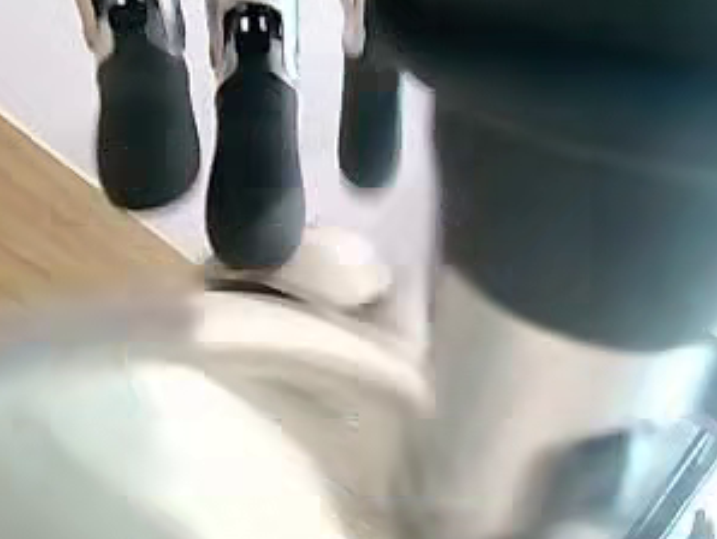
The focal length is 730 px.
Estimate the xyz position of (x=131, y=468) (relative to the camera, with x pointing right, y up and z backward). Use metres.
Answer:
(-0.043, -0.037, -0.140)

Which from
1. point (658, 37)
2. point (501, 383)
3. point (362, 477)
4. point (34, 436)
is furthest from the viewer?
point (362, 477)

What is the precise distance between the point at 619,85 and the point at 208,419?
11.2 cm

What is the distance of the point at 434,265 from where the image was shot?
0.082 meters

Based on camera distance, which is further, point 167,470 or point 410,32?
point 167,470

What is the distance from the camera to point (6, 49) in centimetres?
13.5

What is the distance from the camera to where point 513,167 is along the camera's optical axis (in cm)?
6.6

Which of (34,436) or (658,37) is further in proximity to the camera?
(34,436)

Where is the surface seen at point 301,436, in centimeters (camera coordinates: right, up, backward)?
(-1.2, -3.5, -15.9)

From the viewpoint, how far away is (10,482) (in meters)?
0.123

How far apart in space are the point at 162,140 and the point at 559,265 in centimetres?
9.6

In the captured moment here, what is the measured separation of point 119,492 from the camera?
13.8 centimetres

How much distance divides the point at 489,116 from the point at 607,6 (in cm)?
1.3

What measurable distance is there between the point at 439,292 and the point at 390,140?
0.102 metres

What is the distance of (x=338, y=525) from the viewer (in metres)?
0.164

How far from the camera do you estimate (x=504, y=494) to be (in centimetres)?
9.5

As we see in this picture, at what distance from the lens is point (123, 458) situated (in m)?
0.138

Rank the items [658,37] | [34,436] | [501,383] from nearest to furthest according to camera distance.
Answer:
[658,37], [501,383], [34,436]

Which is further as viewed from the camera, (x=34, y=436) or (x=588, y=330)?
(x=34, y=436)

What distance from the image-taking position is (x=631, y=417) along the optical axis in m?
0.069

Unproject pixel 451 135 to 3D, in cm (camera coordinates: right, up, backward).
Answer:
(0.9, 1.3, -6.8)

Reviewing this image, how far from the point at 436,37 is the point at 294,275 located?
12.0 cm

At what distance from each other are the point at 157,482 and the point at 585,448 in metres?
0.094
